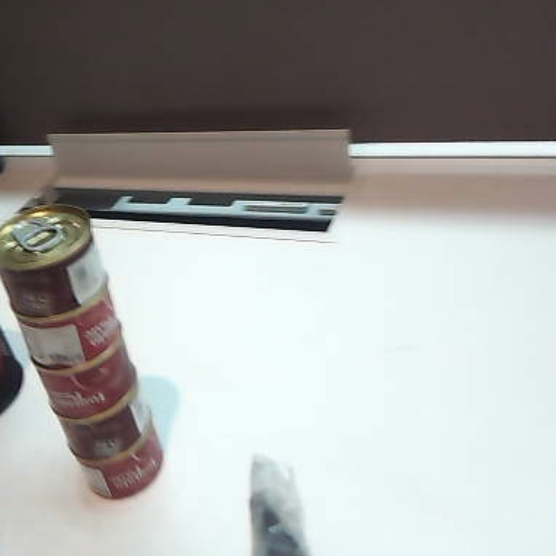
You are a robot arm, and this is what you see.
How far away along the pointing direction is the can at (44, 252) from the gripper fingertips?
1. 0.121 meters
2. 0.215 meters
2.
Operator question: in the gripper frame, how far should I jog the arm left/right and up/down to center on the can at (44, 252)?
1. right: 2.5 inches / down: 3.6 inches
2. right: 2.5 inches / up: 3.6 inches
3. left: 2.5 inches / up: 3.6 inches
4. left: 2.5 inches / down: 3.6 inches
4.
